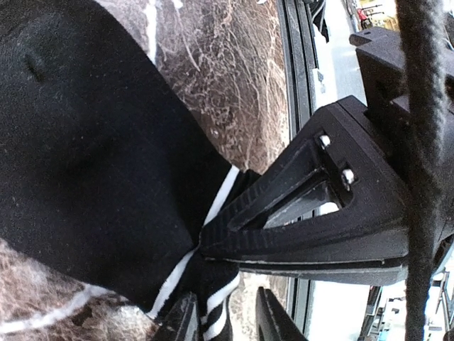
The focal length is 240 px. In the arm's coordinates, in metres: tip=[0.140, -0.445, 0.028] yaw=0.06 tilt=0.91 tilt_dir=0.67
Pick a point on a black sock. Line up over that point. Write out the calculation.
Black sock: pixel (93, 157)
Going straight down, the gripper lands at: (200, 288)
Gap right in the image ≈ -0.046 m
Gap up in the image ≈ 0.056 m
Image right, in the arm's axes = (cos(yaw), sin(yaw)) = (cos(0.06), sin(0.06)) = (0.998, 0.060)
Image up, in the arm's axes = (-sin(yaw), cos(yaw)) = (-0.060, 0.998)
Move = gap right * image right + gap up * image up = -0.046 * (0.998, 0.060) + 0.056 * (-0.060, 0.998) = (-0.049, 0.053) m
Target = tip + move = (0.140, -0.445) + (-0.049, 0.053) = (0.091, -0.392) m
Distance to move = sqrt((-0.049)^2 + 0.053^2) = 0.072 m
Lined up to begin with (within 0.02 m)? 0.072 >= 0.02, so no
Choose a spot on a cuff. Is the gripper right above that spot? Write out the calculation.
Cuff: pixel (220, 195)
Going straight down, the gripper lands at: (200, 288)
Gap right in the image ≈ 0.013 m
Gap up in the image ≈ 0.041 m
Image right, in the arm's axes = (cos(yaw), sin(yaw)) = (cos(0.06), sin(0.06)) = (0.998, 0.060)
Image up, in the arm's axes = (-sin(yaw), cos(yaw)) = (-0.060, 0.998)
Move = gap right * image right + gap up * image up = 0.013 * (0.998, 0.060) + 0.041 * (-0.060, 0.998) = (0.011, 0.042) m
Target = tip + move = (0.140, -0.445) + (0.011, 0.042) = (0.151, -0.403) m
Distance to move = sqrt(0.011^2 + 0.042^2) = 0.043 m
Lined up (within 0.02 m)? 0.043 >= 0.02, so no
